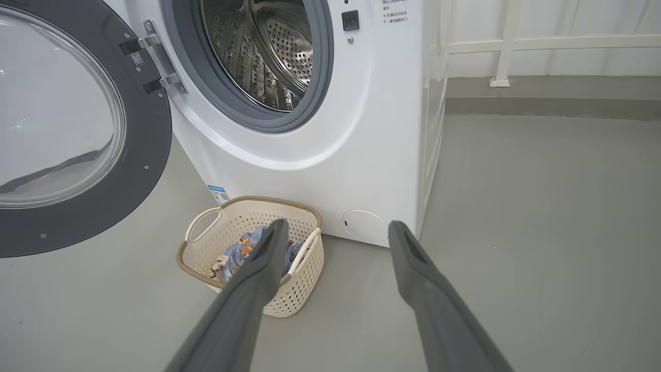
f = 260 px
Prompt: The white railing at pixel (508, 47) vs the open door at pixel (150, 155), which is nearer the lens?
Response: The open door.

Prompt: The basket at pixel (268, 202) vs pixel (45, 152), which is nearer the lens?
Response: Pixel (45, 152).

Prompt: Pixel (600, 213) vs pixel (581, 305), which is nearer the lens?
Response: Pixel (581, 305).

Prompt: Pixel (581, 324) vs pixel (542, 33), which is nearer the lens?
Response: Pixel (581, 324).

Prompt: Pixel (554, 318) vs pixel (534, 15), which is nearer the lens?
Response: Pixel (554, 318).

